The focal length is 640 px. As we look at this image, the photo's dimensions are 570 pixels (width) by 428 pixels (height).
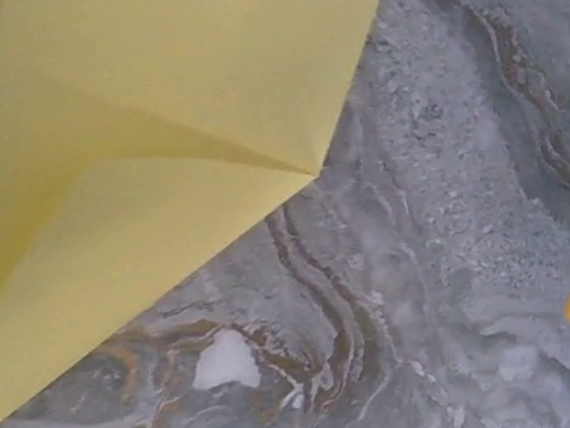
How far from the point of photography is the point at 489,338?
0.245m

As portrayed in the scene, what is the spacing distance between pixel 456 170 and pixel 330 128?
5.7 centimetres

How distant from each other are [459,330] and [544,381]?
2.38 inches

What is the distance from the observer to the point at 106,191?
15.3 centimetres

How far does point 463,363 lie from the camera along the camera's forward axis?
0.237m

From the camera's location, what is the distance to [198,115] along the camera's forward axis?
0.554 ft

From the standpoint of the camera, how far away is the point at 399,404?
0.724ft

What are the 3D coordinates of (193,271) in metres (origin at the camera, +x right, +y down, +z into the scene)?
(-0.025, 0.016, 0.176)

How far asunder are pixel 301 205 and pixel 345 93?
3.8 centimetres

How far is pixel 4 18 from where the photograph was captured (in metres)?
0.144

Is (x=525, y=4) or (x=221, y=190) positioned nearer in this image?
(x=221, y=190)

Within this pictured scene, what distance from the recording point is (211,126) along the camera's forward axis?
171 mm

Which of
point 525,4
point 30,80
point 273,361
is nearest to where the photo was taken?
point 30,80

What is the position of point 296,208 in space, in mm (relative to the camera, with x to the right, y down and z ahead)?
(3, -1, 193)

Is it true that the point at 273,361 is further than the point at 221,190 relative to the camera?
Yes

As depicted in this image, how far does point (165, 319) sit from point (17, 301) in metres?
0.040

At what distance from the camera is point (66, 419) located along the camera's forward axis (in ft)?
0.516

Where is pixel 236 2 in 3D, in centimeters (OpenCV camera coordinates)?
(-1.3, -5.6, 17.6)

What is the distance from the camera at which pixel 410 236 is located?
220 millimetres

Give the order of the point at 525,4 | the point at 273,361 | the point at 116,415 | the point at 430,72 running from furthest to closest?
the point at 525,4 → the point at 430,72 → the point at 273,361 → the point at 116,415

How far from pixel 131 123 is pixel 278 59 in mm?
50

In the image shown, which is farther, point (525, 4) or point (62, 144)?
point (525, 4)

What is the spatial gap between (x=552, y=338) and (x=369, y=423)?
0.331 ft
